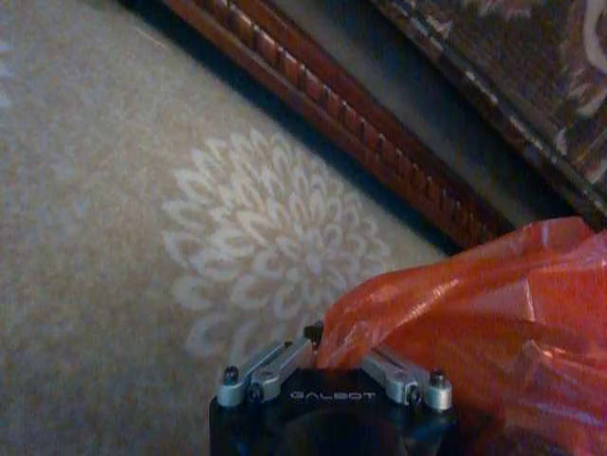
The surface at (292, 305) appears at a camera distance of 42.5 centimeters.
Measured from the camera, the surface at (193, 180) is 42.4 centimeters away.
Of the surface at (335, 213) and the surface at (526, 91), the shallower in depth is the surface at (526, 91).
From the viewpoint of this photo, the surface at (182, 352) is 31.4 centimeters away.
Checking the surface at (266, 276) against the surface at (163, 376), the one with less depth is the surface at (163, 376).
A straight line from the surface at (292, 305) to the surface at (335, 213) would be 20.2 centimeters long.
